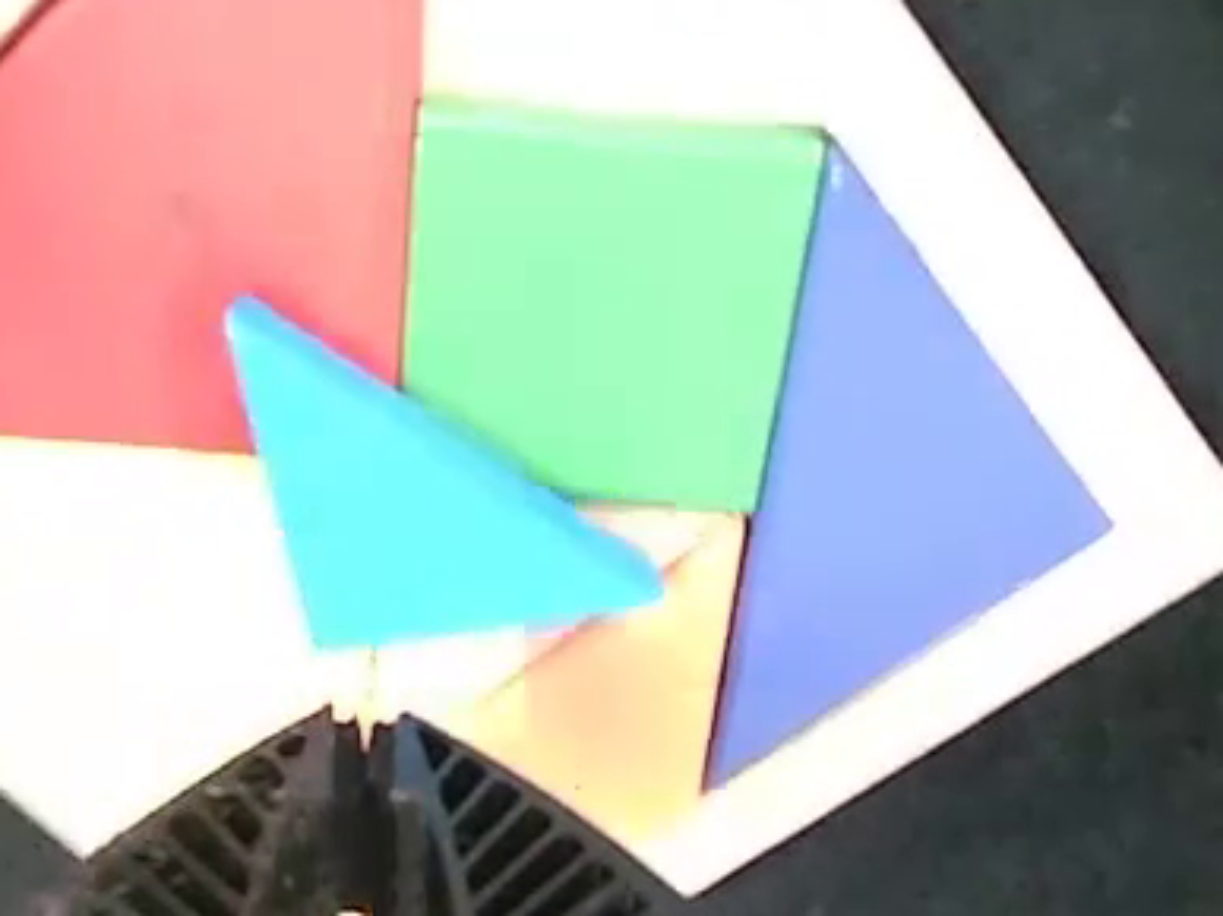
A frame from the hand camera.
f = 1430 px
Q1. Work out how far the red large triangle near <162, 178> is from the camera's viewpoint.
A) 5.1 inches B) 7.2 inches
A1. A

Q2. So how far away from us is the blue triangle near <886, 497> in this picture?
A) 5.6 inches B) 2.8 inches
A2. A

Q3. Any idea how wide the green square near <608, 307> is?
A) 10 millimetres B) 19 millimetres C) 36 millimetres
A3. C

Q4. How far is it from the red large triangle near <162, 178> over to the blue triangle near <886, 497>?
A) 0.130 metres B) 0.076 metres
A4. B

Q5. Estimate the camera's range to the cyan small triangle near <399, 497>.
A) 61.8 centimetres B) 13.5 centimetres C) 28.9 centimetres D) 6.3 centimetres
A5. B

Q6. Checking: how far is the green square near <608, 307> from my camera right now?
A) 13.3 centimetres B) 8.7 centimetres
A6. A

